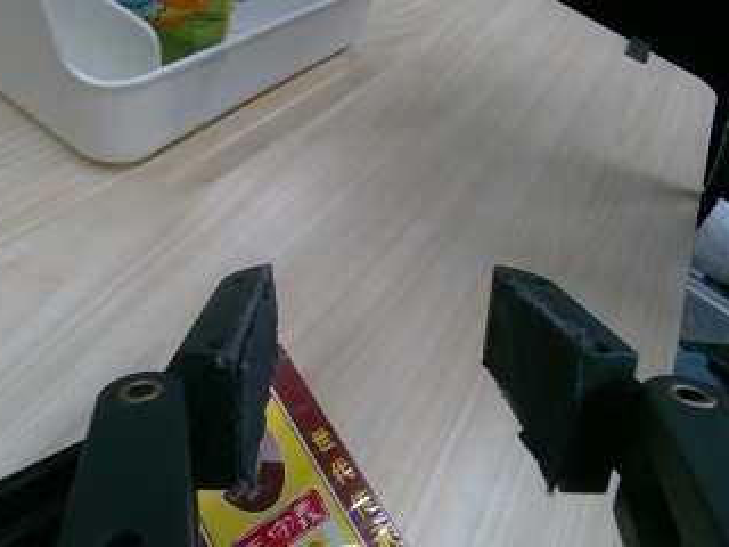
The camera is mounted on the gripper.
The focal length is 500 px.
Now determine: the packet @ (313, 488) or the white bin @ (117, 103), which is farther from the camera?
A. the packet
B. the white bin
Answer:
B. the white bin
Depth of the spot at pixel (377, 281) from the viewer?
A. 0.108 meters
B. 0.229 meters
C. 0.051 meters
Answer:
B. 0.229 meters
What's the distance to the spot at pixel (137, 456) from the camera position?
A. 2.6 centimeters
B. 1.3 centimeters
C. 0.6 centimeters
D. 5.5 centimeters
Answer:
D. 5.5 centimeters
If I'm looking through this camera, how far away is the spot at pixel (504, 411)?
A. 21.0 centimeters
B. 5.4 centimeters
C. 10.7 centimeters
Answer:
A. 21.0 centimeters
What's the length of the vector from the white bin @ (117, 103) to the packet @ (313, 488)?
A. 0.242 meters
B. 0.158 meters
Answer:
B. 0.158 meters
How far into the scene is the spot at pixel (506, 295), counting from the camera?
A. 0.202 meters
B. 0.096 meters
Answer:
B. 0.096 meters
